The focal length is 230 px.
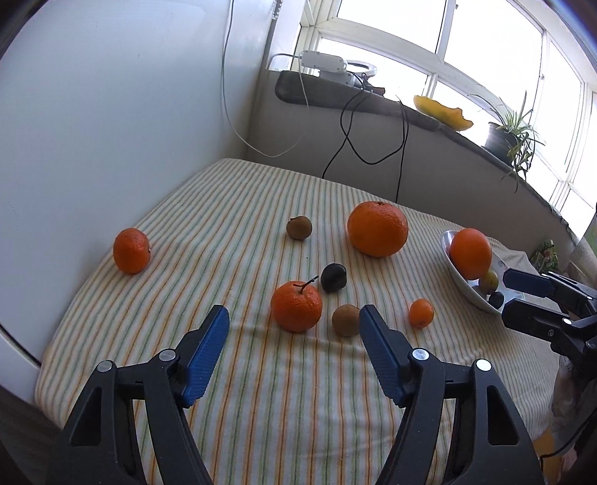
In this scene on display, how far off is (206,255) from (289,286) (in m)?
0.089

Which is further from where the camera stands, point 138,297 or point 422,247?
point 422,247

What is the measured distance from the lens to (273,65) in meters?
0.459

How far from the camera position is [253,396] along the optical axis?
0.385ft

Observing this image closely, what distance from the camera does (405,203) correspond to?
60.2 centimetres

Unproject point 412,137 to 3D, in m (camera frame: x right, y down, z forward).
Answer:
(0.286, -0.264, 0.491)

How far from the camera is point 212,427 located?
0.095 metres

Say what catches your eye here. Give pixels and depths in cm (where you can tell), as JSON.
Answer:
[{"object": "curved grey sill", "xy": [375, 104], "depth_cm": 46.0}, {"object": "potted spider plant", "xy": [507, 136]}, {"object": "big white-framed window", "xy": [469, 60]}, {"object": "sunny window", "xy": [488, 52]}, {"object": "yellow-and-green striped tablecloth", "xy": [299, 394], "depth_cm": 12.4}]

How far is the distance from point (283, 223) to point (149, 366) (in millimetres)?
225

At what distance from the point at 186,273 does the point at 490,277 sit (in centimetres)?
35.9

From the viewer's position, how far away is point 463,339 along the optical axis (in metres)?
0.180

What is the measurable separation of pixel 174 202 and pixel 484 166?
0.752 metres

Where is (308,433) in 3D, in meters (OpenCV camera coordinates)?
(0.006, 0.112, 0.103)

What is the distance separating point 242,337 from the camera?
0.485 ft

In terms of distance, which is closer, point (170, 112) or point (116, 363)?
point (116, 363)

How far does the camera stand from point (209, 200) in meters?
0.277

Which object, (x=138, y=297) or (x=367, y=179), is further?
(x=367, y=179)

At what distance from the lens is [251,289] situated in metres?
0.186
